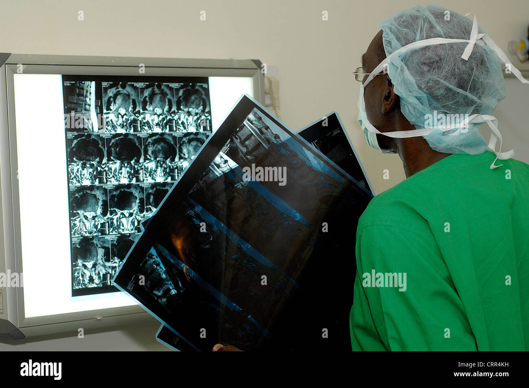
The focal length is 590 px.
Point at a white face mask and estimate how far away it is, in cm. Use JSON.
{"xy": [368, 126], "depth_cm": 102.1}
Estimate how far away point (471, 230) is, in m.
0.860
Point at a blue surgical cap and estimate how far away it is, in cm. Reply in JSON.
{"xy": [442, 74], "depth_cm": 92.2}
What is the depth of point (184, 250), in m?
0.993
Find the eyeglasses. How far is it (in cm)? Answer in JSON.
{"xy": [361, 74], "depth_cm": 101.9}
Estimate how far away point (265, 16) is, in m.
1.334
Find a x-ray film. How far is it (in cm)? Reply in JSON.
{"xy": [252, 243], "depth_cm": 100.1}
